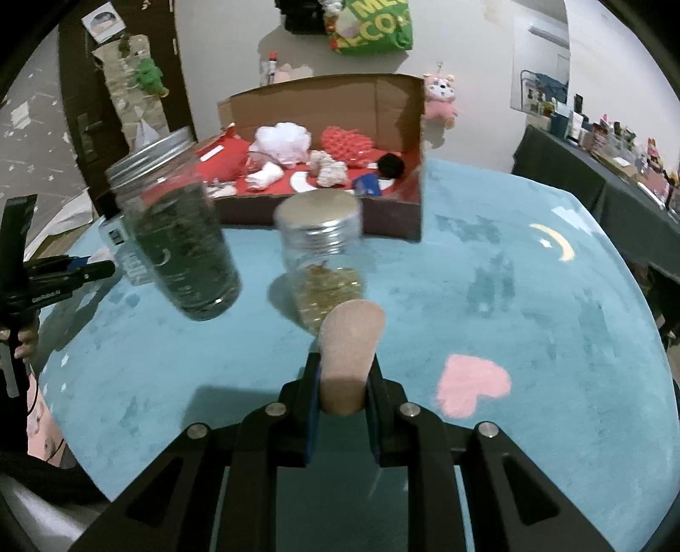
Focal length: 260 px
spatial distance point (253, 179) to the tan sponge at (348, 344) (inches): 10
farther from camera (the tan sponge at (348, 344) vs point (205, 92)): point (205, 92)
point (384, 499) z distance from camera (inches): 4
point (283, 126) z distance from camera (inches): 13
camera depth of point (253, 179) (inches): 11
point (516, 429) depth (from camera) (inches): 4
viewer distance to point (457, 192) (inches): 11
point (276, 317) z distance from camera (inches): 7
